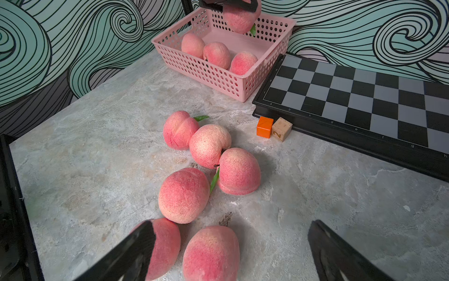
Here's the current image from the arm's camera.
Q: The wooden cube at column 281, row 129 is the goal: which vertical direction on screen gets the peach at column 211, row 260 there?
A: up
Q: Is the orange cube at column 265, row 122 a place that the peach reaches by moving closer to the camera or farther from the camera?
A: farther
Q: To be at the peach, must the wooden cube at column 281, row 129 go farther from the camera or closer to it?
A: closer
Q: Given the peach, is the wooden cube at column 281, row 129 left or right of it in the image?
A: right
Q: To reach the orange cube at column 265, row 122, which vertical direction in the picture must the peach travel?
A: up
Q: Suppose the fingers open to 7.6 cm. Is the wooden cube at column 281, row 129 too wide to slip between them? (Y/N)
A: N
